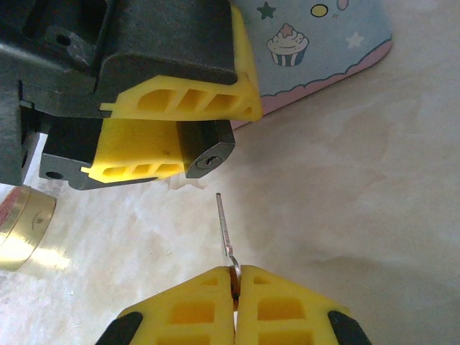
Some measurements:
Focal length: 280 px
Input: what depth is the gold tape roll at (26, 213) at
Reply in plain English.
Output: Looking through the camera, the gold tape roll at (26, 213) is about 12.1 in away.
